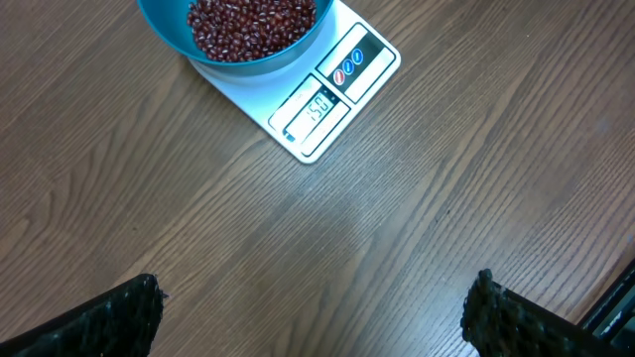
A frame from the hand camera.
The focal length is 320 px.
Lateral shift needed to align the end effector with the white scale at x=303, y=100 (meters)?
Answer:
left: 0.016 m
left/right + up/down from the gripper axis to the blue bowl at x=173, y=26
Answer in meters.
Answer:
left: 0.128 m and up: 0.070 m
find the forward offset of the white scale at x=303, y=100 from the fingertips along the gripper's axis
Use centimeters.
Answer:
25.4 cm
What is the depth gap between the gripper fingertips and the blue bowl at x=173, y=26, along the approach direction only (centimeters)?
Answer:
24.1 cm
